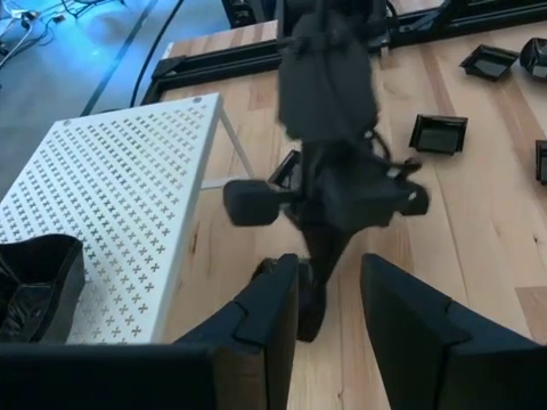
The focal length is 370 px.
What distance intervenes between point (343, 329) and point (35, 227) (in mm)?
303

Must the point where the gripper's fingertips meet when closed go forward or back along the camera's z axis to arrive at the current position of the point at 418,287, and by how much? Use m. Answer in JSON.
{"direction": "back", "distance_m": 0.029}

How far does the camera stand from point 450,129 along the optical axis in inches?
17.96

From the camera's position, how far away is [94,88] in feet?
8.831

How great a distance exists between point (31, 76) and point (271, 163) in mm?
3397

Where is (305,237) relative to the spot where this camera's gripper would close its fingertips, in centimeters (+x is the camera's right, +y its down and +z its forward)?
(1.3, 0.9, 22.6)

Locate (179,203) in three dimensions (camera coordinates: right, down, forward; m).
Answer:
(-0.079, -0.001, 0.320)

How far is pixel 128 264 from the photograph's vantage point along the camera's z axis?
0.292 meters

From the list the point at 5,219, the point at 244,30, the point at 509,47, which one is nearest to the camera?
the point at 5,219

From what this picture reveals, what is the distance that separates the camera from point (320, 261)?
0.346 metres

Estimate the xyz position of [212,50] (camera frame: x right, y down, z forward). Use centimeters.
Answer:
(-12.2, -31.1, 75.3)

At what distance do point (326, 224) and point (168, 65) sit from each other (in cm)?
56.1

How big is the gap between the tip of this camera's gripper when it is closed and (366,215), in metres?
0.170

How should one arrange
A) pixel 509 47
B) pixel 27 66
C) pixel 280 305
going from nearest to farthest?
pixel 280 305, pixel 509 47, pixel 27 66

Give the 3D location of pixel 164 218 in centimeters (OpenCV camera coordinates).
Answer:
(-9.0, 1.1, 31.2)

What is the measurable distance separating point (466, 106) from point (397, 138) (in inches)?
4.25

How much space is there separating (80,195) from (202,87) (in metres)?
0.397

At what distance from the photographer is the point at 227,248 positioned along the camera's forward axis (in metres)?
0.450

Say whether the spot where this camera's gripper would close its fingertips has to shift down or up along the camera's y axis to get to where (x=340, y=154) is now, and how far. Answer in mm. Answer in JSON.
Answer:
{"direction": "up", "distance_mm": 59}

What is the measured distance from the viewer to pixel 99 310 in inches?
10.73

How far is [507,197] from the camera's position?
1.268ft

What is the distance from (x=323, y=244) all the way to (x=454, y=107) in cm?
30.8

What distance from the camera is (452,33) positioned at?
587 mm

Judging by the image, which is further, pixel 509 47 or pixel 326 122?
pixel 509 47

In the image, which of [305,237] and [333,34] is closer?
[333,34]

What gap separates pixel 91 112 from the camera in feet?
8.168

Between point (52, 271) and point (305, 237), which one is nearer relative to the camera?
point (52, 271)
